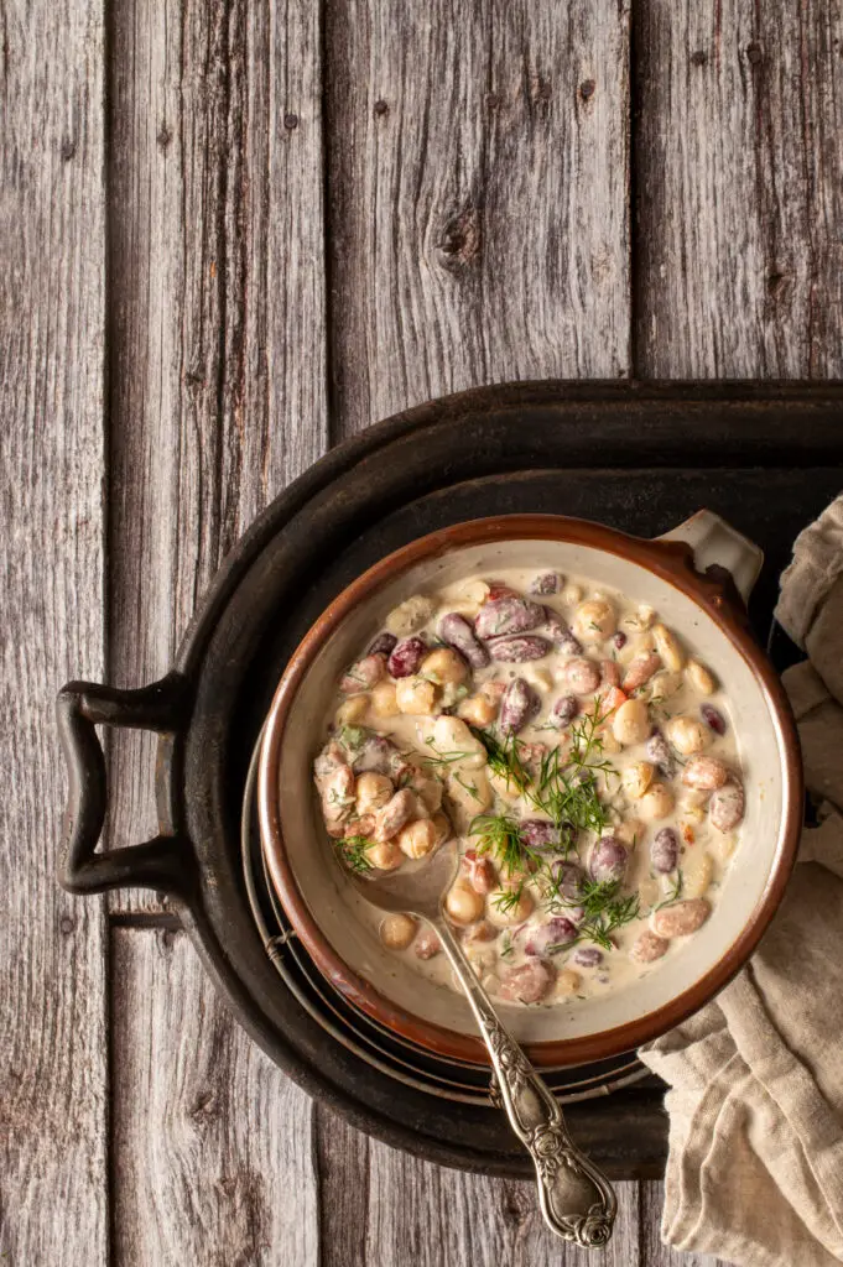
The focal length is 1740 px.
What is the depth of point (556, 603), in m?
0.576
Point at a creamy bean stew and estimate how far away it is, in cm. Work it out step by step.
Position in the image: (539, 778)
Edge pixels: (399, 608), (672, 953)
Size in the image = sqrt((672 - 399)^2 + (953 - 608)^2) = 440 px
Physical size ≈ 14.6 cm
Distance = focal length * physical size / size in the image = 1740 * 14.6 / 440 = 57.7 cm
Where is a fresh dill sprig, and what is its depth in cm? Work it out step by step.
Position in the image: (600, 913)
Edge pixels: (555, 953), (633, 893)
Size in the image = sqrt((633 - 555)^2 + (953 - 893)^2) = 98 px
Physical size ≈ 3.3 cm
Distance = focal length * physical size / size in the image = 1740 * 3.3 / 98 = 58.6 cm
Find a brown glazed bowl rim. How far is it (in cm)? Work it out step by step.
Position in the image: (674, 575)
Edge pixels: (426, 1047), (631, 537)
Size in the image = sqrt((631 - 426)^2 + (1047 - 537)^2) = 550 px
Physical size ≈ 17.6 cm
Distance = focal length * physical size / size in the image = 1740 * 17.6 / 550 = 55.7 cm
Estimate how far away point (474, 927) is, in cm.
57.9
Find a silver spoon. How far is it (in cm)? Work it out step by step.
Position in the image: (516, 1075)
Edge pixels: (406, 863), (599, 1244)
Size in the image = sqrt((599 - 406)^2 + (1244 - 863)^2) = 427 px
Physical size ≈ 13.8 cm
Distance = focal length * physical size / size in the image = 1740 * 13.8 / 427 = 56.2 cm
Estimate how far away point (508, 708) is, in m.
0.574
